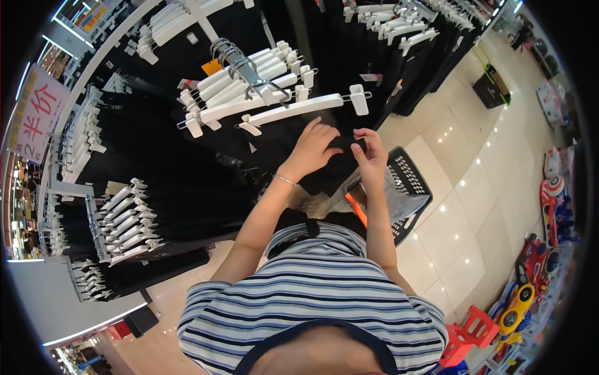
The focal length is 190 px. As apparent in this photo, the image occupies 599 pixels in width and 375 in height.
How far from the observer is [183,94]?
373 millimetres

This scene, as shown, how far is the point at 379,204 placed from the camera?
367 mm

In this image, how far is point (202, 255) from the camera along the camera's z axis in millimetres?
1372

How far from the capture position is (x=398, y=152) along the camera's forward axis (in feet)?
3.328

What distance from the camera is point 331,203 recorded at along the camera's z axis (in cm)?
149.2

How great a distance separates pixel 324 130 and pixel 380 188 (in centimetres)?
16.3

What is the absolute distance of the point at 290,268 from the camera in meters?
0.263

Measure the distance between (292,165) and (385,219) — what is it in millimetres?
227

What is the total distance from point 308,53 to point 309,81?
66.0cm

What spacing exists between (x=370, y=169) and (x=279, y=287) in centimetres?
25.9

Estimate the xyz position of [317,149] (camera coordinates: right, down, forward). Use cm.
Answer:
(4.3, -7.4, 37.2)

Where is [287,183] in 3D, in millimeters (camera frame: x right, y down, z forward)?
(-16, -8, 381)

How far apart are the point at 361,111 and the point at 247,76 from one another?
20.4 centimetres

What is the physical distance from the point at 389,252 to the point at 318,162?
25.6 cm

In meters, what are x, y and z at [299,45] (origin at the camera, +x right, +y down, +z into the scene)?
(0.026, -0.780, 0.842)

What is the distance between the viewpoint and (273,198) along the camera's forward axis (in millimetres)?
382

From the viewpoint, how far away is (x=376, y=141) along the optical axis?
34.9 centimetres

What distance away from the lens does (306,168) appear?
38.4cm
